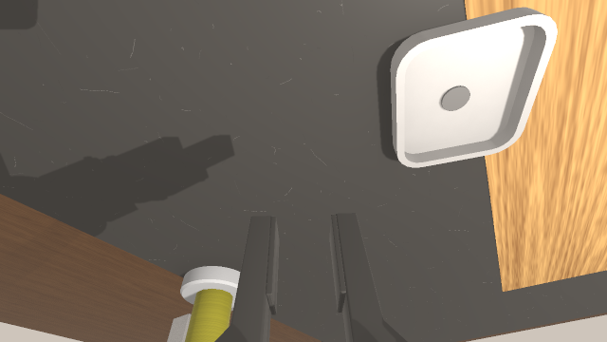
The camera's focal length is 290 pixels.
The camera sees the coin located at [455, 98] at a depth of 0.203 m.
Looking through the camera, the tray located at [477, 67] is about 0.190 m away.
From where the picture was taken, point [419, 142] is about 0.233 m away.
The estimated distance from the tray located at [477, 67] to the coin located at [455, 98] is 0.023 m.
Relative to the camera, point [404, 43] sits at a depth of 0.178 m.
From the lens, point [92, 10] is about 0.165 m away.
